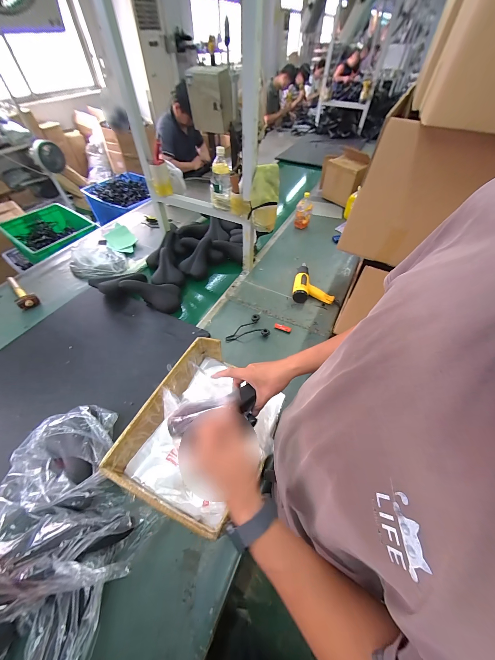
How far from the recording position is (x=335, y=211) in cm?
188.8

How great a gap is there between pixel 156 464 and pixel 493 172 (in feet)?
3.521

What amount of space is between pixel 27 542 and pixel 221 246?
1.252m

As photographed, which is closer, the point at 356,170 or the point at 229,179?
the point at 229,179

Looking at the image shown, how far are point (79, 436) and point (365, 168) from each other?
2.074 m

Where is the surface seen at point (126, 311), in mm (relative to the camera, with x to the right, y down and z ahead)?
(-555, -84, 1079)

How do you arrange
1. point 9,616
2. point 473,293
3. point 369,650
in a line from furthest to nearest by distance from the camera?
point 9,616 → point 369,650 → point 473,293

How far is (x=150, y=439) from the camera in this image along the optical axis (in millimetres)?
663

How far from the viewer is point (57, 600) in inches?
18.75

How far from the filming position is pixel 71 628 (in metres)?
0.441

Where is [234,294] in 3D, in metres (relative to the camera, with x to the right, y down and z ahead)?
(-0.063, -0.172, 1.160)

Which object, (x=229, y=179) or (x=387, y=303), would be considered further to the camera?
(x=229, y=179)

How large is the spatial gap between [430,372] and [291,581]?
0.287 meters

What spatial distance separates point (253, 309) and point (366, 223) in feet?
1.870

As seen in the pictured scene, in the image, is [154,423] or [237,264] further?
[237,264]

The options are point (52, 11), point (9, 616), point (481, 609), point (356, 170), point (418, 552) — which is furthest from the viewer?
point (356, 170)

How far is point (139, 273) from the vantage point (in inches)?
49.91

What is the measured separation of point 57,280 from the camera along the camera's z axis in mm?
1236

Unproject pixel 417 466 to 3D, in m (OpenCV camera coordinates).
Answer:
(0.119, 0.096, 0.165)

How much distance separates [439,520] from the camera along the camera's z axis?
0.485 feet

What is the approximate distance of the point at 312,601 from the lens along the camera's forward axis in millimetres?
258

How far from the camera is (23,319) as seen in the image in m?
1.097

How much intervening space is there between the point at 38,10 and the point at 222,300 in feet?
3.480
